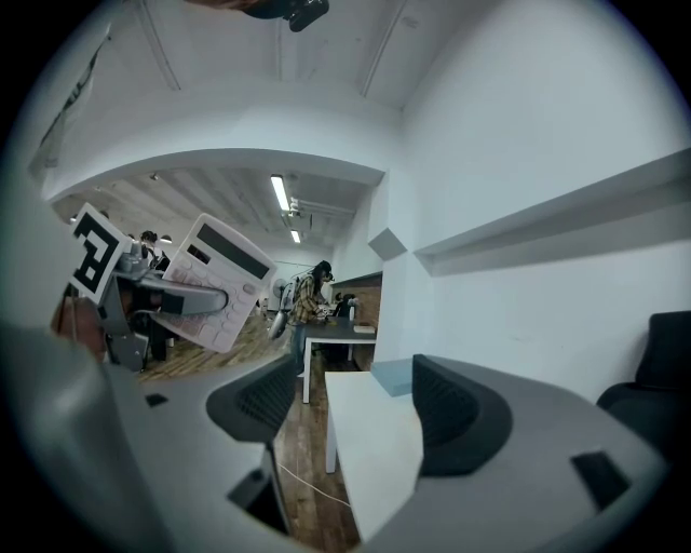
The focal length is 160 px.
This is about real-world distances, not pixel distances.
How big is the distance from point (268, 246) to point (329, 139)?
4.51m

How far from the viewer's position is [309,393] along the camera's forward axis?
1.53 metres

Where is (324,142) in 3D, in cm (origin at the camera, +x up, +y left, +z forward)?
(103.7, 20.2, 105.2)

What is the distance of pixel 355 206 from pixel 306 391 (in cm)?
328.6

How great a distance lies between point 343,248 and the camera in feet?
13.13

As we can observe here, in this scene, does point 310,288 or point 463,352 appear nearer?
point 463,352

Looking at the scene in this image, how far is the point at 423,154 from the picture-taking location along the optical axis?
3.030 ft

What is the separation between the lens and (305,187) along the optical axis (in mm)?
2956

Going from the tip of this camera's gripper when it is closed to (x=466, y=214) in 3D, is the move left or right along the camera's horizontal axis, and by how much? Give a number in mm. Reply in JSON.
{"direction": "right", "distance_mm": 516}

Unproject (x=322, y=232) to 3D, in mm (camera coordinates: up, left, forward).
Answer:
(1332, 888, 5007)

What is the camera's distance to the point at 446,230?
71.9 centimetres

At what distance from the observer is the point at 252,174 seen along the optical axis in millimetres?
2638

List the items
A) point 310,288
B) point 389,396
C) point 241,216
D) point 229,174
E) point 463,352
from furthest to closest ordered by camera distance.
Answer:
point 241,216 > point 229,174 > point 310,288 > point 463,352 > point 389,396

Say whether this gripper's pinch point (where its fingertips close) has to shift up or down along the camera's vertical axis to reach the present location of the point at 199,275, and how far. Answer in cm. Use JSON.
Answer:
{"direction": "up", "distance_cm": 5.2}

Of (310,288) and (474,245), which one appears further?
(310,288)

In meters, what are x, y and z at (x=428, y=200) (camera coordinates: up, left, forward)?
(0.453, -0.473, 0.883)

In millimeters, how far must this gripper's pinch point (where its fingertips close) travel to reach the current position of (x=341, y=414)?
541

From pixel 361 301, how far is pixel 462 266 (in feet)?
6.40

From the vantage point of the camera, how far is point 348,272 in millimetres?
3188

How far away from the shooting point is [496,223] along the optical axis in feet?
1.56

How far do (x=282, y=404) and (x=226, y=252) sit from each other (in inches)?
7.07

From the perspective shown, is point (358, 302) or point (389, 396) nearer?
point (389, 396)

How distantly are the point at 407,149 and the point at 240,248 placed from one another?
1569 mm

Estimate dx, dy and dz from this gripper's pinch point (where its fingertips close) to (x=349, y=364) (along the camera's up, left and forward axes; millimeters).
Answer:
(-1379, 10, 2284)

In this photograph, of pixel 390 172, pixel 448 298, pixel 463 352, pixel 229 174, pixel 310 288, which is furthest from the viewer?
pixel 229 174

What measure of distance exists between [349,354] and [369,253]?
171.6 centimetres

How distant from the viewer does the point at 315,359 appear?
2.51 metres
